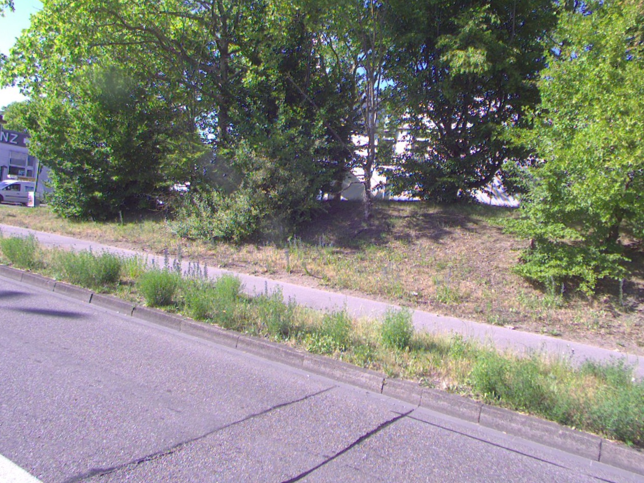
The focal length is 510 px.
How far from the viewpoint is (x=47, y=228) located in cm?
1645

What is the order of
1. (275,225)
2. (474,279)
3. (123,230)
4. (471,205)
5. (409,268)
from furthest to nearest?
1. (123,230)
2. (471,205)
3. (275,225)
4. (409,268)
5. (474,279)

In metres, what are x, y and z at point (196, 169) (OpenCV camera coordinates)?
(-3.99, -2.21, 16.25)

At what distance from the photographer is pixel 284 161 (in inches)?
583

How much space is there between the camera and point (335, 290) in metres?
10.5

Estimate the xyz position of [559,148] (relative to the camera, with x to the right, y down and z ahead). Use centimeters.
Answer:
(522, -197, 1102)

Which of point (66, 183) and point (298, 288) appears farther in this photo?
point (66, 183)

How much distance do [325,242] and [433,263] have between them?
2779 millimetres

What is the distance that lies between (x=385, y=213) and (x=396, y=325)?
29.1 feet

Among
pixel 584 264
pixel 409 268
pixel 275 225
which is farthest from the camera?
pixel 275 225

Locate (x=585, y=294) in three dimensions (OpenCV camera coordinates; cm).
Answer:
(507, 98, 965)

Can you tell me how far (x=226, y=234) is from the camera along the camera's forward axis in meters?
14.1

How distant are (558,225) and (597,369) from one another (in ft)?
14.7

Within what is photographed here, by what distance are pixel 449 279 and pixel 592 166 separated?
132 inches

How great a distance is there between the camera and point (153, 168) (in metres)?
17.6

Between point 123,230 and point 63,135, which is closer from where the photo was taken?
point 123,230

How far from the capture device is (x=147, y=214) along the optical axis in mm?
17636

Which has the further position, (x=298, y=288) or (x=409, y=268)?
(x=409, y=268)

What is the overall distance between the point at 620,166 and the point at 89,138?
14842mm

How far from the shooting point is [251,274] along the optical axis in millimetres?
11775

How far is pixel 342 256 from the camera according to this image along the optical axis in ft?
41.1

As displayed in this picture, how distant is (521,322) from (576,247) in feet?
8.54

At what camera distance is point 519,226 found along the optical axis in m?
10.7
